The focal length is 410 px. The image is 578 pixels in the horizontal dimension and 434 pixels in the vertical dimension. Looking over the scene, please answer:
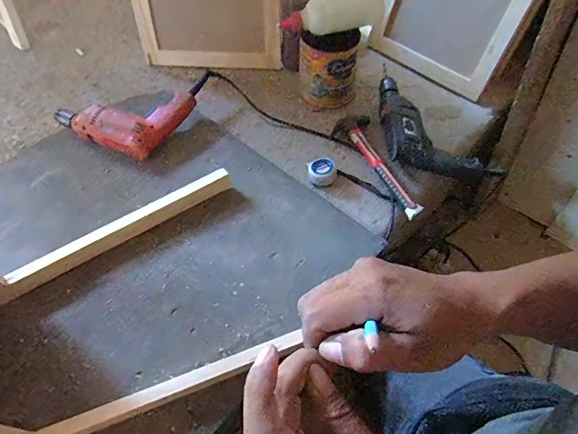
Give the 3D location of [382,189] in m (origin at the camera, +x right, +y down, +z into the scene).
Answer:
(0.182, -0.052, 0.776)

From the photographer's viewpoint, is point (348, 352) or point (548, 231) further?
point (548, 231)

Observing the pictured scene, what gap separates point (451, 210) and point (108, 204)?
2.195ft

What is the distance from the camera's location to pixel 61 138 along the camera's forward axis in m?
0.843

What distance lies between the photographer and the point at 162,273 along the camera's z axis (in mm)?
665

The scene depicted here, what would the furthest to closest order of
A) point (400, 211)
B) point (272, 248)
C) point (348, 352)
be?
point (400, 211), point (272, 248), point (348, 352)

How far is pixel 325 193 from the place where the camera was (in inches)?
30.40

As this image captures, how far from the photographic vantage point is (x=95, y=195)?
30.28 inches

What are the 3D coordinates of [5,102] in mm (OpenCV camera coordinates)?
(-624, -253, 935)

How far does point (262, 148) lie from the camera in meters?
0.846

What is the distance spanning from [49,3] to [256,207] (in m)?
0.925

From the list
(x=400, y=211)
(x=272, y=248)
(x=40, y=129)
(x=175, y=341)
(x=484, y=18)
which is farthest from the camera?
(x=484, y=18)

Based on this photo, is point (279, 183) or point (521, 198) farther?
point (521, 198)

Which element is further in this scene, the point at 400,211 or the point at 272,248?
the point at 400,211

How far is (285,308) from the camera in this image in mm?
625

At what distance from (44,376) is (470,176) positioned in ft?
2.536

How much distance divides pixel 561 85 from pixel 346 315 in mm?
837

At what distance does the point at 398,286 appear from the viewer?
24.1cm

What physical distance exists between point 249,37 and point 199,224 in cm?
50.2

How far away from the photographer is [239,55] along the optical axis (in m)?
0.992

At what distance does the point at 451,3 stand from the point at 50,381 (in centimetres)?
142.5

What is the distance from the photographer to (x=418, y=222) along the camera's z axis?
0.878 meters

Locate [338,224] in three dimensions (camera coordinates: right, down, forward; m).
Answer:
(0.090, 0.013, 0.734)
